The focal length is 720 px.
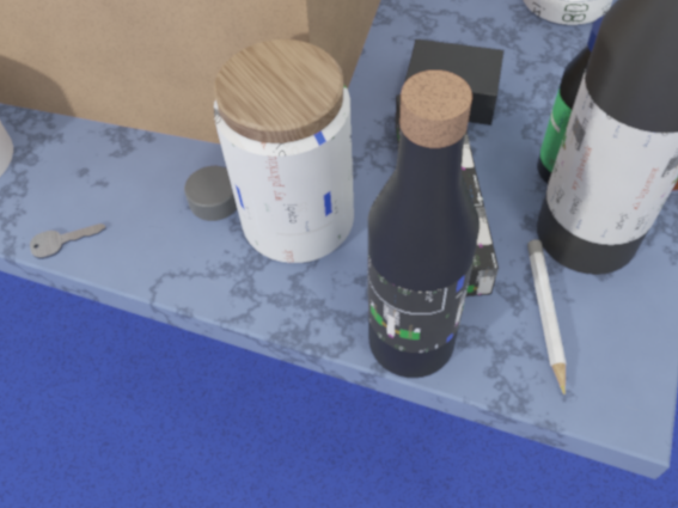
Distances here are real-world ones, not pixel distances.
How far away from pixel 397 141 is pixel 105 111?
247 mm

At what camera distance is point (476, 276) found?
1.612 feet

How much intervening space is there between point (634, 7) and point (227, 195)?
0.309 m

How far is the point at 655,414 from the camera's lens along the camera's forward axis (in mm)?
462

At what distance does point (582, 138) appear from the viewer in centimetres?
43.3

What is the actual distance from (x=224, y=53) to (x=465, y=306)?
0.821 ft

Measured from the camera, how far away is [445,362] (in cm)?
48.2

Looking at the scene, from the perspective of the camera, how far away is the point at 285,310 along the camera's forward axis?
1.689 ft

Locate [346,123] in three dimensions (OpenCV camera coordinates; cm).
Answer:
(0.4, -8.1, 44.8)

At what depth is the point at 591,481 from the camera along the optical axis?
1108mm

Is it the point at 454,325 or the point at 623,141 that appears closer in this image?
the point at 623,141

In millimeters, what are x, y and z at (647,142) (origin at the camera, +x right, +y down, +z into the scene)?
(175, -63, 403)

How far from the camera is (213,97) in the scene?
55.8 cm

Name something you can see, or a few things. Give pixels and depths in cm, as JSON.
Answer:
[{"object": "jar", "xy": [287, 147], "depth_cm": 42.9}, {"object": "bottle", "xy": [422, 232], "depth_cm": 35.3}, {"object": "key", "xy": [56, 242], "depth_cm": 55.1}]

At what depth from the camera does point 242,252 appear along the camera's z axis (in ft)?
1.782

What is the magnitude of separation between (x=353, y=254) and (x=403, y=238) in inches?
7.13

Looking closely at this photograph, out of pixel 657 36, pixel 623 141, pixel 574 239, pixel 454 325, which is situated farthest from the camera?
pixel 574 239
